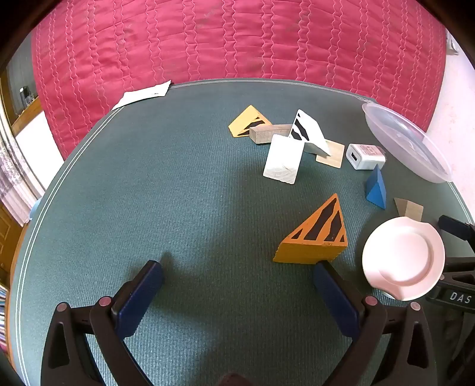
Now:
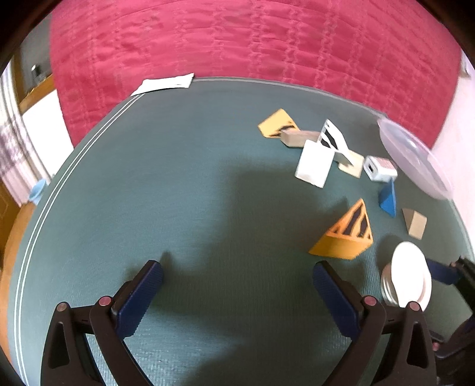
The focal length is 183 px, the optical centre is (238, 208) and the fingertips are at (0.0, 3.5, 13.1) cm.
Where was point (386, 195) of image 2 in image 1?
[372, 185]
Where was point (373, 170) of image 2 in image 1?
[356, 158]
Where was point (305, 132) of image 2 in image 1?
[277, 126]
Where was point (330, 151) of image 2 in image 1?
[300, 143]
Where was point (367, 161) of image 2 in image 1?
[350, 149]
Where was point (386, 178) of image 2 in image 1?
[371, 166]
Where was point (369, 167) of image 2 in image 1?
[352, 156]
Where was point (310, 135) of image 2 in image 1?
[281, 129]
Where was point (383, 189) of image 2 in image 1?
[369, 178]
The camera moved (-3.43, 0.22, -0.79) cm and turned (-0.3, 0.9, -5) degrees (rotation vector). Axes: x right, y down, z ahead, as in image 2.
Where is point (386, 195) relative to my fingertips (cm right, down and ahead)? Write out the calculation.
In image 1: (372, 185)
Lens distortion: too large to triangulate
Depth: about 15.7 cm
Right of the camera: about 16.7 cm
Down from the camera: about -1.5 cm
From the fingertips = (right, down, depth) - fingertips = (16.7, -1.5, 15.7) - (0.0, 3.5, 13.1) = (16.7, -5.0, 2.6) cm
Between the fingers? no
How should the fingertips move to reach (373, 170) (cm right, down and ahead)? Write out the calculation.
In image 1: (356, 158)
Lens distortion: too large to triangulate
Depth: about 18.4 cm
Right of the camera: about 17.2 cm
Down from the camera: about -4.8 cm
From the fingertips = (right, down, depth) - fingertips = (17.2, -4.8, 18.4) - (0.0, 3.5, 13.1) = (17.2, -8.3, 5.3) cm
Between the fingers? no
